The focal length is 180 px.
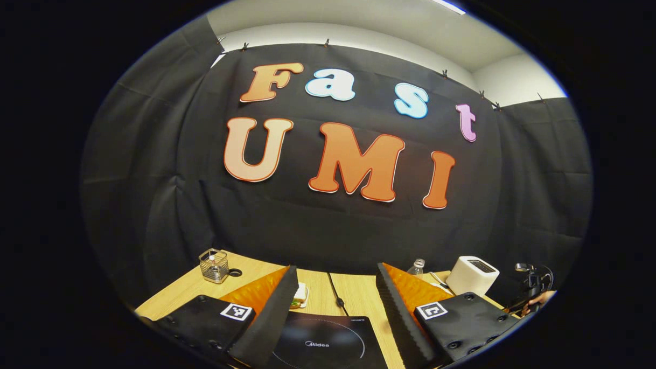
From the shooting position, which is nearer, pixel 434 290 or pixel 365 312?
pixel 434 290

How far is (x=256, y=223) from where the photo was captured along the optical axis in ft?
2.245

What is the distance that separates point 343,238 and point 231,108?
33.38 inches

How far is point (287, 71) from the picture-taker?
26.28 inches

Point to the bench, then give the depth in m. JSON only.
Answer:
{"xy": [360, 296], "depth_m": 0.479}

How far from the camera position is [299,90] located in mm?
663

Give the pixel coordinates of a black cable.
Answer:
[335, 290]

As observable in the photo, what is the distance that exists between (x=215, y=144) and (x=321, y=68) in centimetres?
66.1

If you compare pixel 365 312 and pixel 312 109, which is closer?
pixel 365 312

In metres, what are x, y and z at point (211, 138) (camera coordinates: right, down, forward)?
(-0.559, -0.255, 0.660)

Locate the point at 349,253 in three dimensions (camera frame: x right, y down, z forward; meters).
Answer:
(0.093, 0.339, 0.681)

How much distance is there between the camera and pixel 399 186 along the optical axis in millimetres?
658

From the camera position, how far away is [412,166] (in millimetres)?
652

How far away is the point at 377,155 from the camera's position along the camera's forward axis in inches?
25.86

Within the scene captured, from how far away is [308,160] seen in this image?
0.663m

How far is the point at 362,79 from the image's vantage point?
26.43 inches

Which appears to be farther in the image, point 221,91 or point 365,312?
point 221,91

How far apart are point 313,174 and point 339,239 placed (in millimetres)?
322

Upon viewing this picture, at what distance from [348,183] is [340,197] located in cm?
7.2
